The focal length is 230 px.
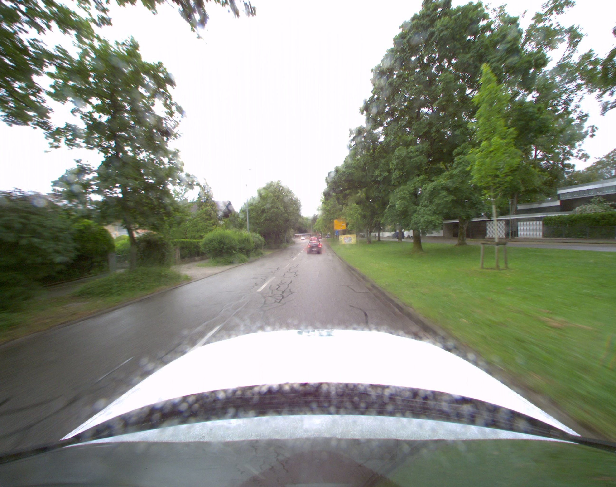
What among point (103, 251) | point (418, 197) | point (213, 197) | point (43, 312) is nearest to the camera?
point (43, 312)

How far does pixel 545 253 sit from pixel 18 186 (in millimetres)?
21103

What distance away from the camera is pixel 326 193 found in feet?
64.3

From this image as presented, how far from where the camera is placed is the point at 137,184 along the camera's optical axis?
704cm

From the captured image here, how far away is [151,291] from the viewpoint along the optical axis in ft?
26.4

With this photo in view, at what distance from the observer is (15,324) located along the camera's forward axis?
15.2ft

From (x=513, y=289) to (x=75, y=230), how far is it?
36.8ft

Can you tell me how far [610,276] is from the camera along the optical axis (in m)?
6.64

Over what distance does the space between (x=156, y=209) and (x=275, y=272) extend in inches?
224

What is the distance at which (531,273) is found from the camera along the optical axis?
7.60m

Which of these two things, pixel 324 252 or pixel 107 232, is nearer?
pixel 107 232

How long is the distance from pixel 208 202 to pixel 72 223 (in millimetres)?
33533

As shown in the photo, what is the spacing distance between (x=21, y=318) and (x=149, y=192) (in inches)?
228

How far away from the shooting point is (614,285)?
5641 millimetres

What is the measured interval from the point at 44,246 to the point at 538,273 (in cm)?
1369

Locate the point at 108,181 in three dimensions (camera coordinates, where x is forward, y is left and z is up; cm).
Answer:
(710, 628, 183)

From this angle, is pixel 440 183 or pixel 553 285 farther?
pixel 440 183

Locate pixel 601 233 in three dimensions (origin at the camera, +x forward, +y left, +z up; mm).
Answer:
(23414, -29389, 819)

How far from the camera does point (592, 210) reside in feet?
85.2

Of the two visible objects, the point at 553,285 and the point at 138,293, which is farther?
the point at 138,293

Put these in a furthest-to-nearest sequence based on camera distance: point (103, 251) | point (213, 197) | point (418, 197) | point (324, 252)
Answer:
point (213, 197) → point (324, 252) → point (418, 197) → point (103, 251)

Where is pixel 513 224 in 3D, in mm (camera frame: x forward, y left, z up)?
(34435, -30012, 2647)

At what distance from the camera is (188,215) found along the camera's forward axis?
1054 centimetres
